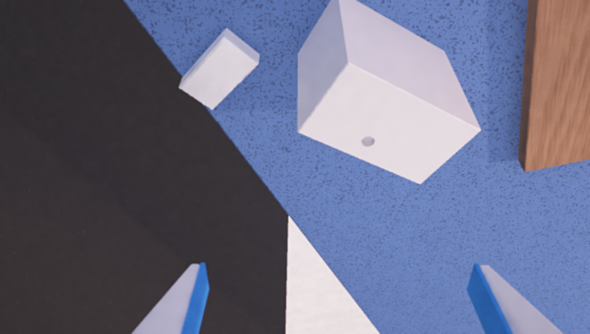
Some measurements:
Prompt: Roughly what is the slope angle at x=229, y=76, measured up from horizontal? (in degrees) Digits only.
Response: 0

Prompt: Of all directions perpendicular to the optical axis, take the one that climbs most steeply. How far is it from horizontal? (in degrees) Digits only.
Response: 45

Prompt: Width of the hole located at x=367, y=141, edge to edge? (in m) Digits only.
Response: 0.006

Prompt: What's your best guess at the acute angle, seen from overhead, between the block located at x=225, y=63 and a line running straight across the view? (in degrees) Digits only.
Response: 47

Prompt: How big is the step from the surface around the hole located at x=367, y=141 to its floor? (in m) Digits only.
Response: 0.003

